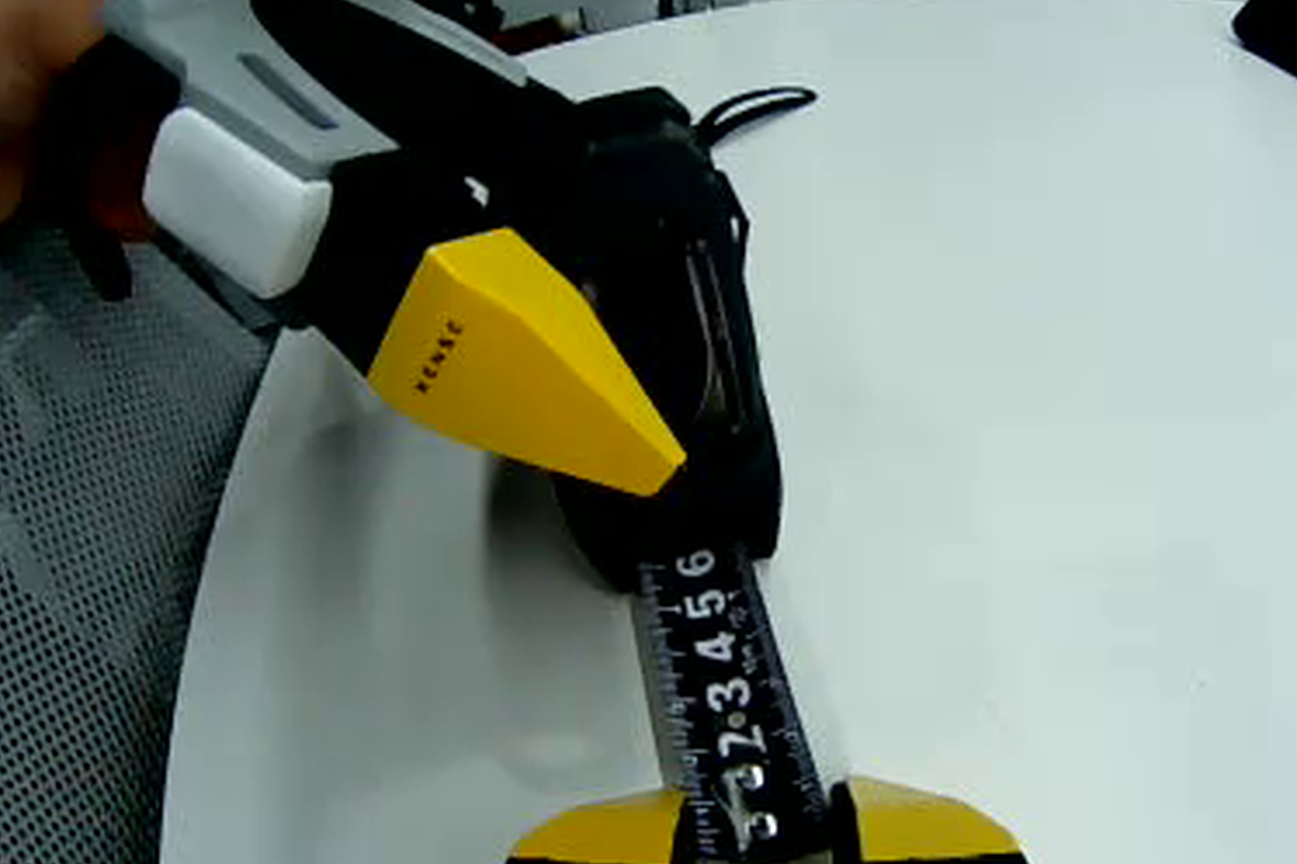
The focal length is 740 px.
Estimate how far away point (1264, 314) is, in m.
0.195
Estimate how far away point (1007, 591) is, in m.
0.147
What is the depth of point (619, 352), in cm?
12.7
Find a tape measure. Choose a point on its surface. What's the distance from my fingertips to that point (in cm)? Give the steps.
Where the fingertips would meet: pixel (764, 777), depth ≈ 12.5 cm
Tape measure: pixel (726, 709), depth ≈ 11.9 cm
Forward = object depth - fingertip depth = 11.9 - 12.5 = -0.6 cm
Right of the fingertips ≈ -0.7 cm
Down from the fingertips ≈ -1.6 cm
Total distance = √(forward² + right² + down²) = √((-0.6)² + (-0.7)² + (-1.6)²) = 1.8 cm
